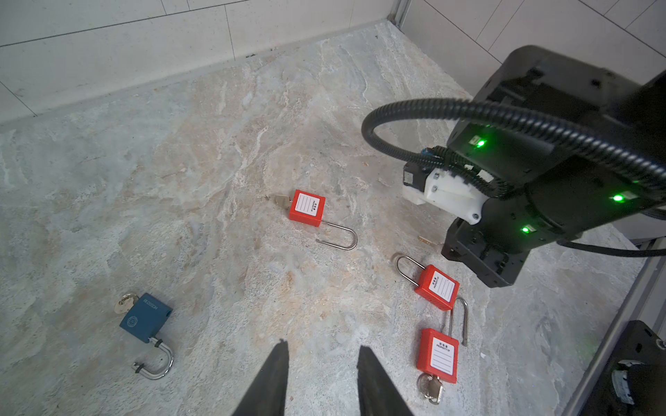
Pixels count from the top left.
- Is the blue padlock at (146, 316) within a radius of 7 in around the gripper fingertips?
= No.
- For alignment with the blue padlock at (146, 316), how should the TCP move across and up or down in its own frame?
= 7.4 in to the left, then 4.4 in down.
